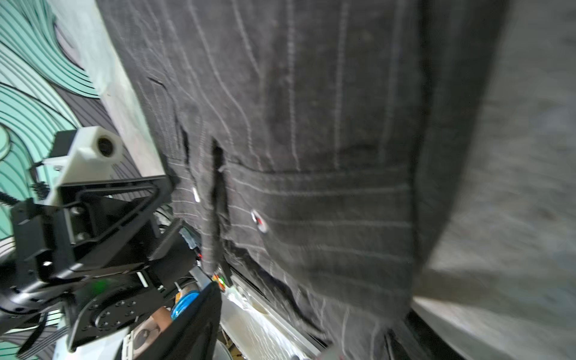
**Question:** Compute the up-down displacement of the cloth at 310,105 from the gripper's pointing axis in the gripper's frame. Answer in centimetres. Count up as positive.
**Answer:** +8.0

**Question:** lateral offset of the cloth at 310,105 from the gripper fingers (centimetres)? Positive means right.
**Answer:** +0.5

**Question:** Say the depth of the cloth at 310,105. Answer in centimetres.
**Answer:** 5.0

